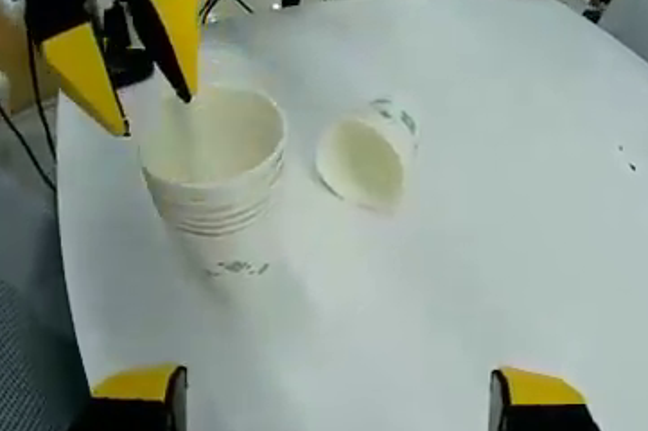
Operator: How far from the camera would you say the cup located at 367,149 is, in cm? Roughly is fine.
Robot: Looks like 28 centimeters.
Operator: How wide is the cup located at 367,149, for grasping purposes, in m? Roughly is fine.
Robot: 0.07 meters or so.
